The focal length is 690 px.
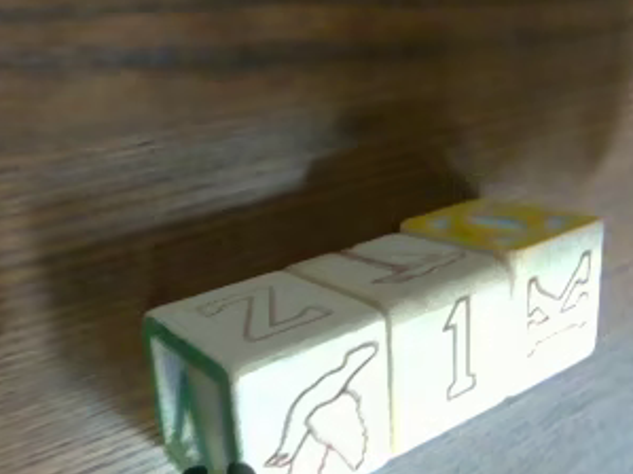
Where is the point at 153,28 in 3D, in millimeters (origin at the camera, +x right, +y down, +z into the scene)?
(-27, -35, 112)

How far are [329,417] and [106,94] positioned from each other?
6.3 centimetres

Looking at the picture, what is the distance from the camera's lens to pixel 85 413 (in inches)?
4.58

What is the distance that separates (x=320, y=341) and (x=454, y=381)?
3.4cm

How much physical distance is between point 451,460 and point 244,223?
96 millimetres

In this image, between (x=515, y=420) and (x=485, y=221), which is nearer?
(x=485, y=221)

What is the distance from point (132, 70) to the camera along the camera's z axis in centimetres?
11.1

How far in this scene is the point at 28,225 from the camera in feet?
0.34

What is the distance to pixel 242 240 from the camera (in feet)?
0.43

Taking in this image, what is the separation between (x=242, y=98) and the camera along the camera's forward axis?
12.5 centimetres

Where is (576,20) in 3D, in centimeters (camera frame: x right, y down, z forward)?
(6.4, -5.4, 18.1)

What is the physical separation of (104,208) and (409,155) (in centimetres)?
7.0

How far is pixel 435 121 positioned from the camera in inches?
6.18

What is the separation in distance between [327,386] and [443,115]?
7.6 centimetres

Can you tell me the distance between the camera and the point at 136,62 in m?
0.11

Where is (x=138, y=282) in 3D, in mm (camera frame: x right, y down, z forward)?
(-32, 8, 119)

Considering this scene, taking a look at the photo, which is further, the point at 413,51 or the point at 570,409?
the point at 570,409

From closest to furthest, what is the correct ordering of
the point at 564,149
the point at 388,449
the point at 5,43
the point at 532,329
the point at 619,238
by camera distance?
the point at 5,43 < the point at 388,449 < the point at 532,329 < the point at 564,149 < the point at 619,238

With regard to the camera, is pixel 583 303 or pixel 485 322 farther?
pixel 583 303

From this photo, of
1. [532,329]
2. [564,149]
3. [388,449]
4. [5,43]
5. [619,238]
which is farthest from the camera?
[619,238]

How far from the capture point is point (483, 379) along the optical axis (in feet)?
0.44

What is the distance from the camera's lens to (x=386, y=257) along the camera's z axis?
13.5 cm
